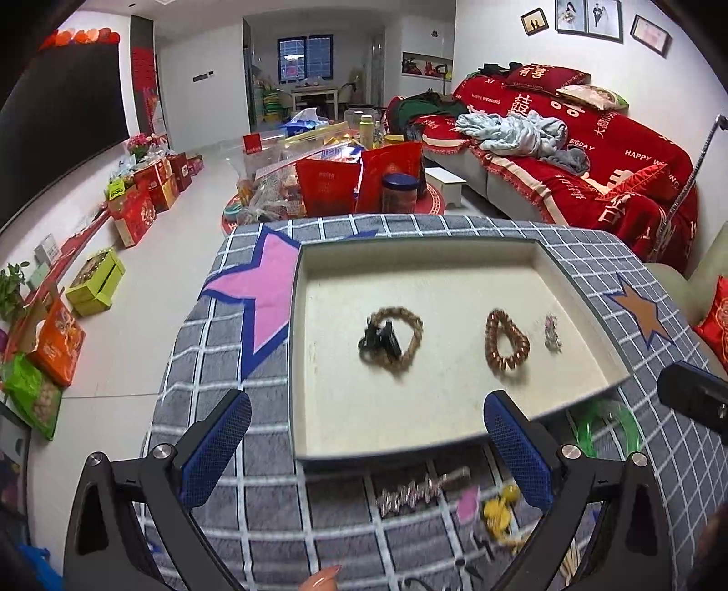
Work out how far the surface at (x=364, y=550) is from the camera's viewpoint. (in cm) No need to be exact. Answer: 12 cm
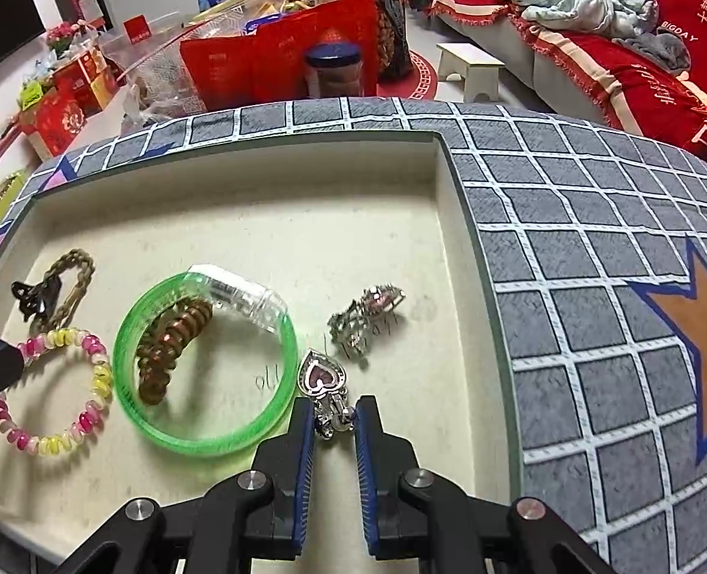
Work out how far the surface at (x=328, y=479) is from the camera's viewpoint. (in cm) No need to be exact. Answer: 12 cm
